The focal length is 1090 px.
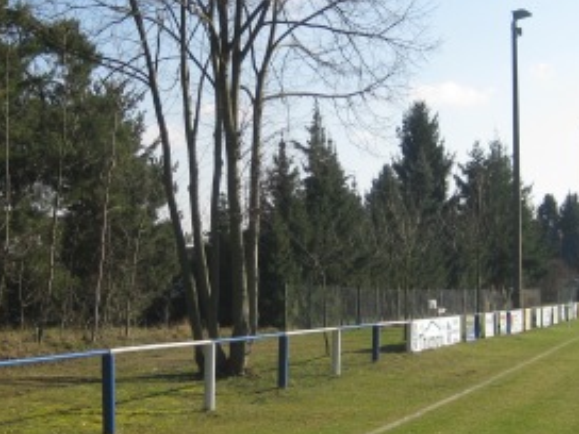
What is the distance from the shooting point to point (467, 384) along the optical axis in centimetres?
2113

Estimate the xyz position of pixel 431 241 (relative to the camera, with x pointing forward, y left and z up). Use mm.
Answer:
(53380, -6825, -1213)

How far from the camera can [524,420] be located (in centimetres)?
1512

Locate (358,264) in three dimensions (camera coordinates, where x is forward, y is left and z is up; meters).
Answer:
(49.04, -3.08, -2.16)

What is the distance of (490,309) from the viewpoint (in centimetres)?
5118

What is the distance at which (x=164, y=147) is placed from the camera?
23.9 metres

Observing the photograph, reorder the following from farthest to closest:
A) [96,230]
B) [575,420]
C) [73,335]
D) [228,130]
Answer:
[96,230] → [73,335] → [228,130] → [575,420]

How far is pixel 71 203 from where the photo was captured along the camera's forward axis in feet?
126

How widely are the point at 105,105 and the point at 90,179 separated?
8.75ft

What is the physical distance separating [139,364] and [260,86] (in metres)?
7.19

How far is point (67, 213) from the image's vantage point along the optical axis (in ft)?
131

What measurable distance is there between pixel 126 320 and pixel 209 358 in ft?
68.7

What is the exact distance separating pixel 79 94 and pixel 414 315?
1490 cm

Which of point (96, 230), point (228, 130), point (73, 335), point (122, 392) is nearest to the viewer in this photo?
point (122, 392)

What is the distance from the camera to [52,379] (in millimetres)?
20618

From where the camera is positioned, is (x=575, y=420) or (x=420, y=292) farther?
(x=420, y=292)

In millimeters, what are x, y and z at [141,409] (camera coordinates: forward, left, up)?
(16070, 2215, -2887)

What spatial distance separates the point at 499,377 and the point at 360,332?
12734 mm

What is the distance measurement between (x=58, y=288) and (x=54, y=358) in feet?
74.3

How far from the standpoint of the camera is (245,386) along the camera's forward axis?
65.9 feet

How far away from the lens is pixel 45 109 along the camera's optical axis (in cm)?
3708

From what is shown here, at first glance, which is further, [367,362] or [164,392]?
[367,362]

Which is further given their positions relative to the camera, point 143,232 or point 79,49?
point 143,232
